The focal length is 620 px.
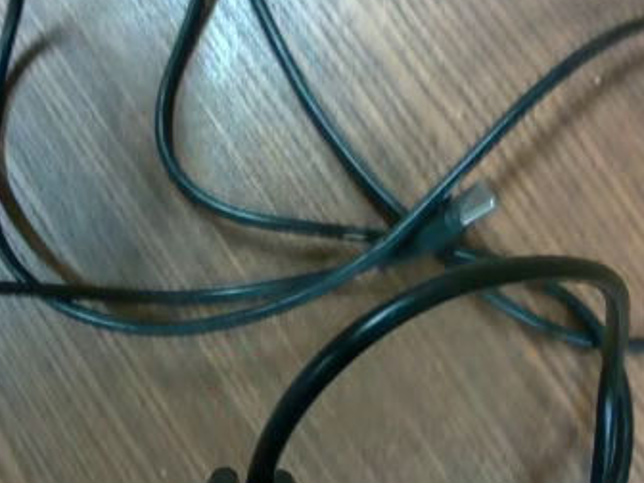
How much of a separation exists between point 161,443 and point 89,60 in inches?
3.91

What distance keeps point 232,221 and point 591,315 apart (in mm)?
87

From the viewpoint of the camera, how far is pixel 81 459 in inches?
5.86

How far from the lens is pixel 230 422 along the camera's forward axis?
15.0 cm

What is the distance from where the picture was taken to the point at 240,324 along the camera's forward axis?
151 millimetres

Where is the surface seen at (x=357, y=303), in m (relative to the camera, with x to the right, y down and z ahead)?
(0.008, 0.015, 0.152)

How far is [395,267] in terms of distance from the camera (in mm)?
152

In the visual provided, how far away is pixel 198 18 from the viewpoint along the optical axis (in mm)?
157

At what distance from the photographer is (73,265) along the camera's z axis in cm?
15.3

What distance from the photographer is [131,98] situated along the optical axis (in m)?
0.156

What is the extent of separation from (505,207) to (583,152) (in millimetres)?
22

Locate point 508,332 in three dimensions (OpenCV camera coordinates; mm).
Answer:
(44, 22, 151)

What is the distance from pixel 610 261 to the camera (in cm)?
15.2

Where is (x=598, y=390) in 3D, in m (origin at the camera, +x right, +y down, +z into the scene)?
(0.064, 0.035, 0.150)

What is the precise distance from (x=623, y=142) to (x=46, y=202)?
0.141 meters

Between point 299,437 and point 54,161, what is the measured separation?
93 millimetres

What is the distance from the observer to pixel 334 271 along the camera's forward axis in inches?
5.94

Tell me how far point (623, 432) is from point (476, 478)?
0.034 meters
